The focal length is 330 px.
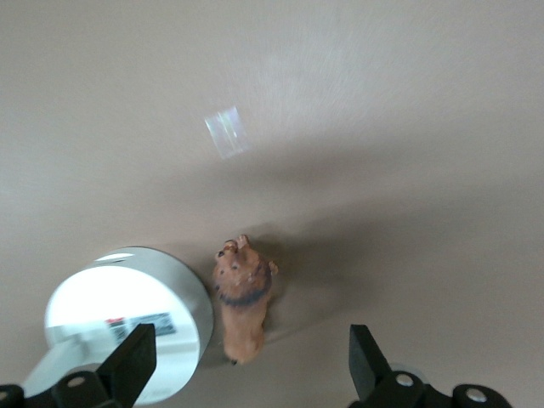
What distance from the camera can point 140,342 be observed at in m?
0.134

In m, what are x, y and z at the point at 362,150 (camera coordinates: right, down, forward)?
(0.059, -0.038, 0.223)

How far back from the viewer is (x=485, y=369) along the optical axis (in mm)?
256

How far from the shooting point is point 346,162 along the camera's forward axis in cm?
22.6

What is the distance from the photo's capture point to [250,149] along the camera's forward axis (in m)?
0.230

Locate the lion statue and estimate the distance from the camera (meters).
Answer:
(244,307), 0.188 meters

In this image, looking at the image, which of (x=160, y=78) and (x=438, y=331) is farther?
(x=438, y=331)

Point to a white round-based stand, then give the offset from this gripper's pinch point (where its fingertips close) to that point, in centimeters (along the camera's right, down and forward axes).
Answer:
[128,319], offset (-9.8, 2.1, 8.0)

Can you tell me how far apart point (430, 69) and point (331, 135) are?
0.238 ft

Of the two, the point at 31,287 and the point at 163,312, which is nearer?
the point at 163,312

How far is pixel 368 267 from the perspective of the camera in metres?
0.244

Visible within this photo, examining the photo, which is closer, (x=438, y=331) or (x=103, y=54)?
(x=103, y=54)

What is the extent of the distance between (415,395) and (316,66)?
7.36 inches

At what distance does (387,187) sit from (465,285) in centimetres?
9.5

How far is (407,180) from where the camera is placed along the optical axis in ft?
0.737

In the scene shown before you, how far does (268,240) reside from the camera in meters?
0.246

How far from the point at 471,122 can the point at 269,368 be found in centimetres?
24.0

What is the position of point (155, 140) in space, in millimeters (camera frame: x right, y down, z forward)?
(-85, -48, 235)

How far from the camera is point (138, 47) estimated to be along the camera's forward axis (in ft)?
0.720
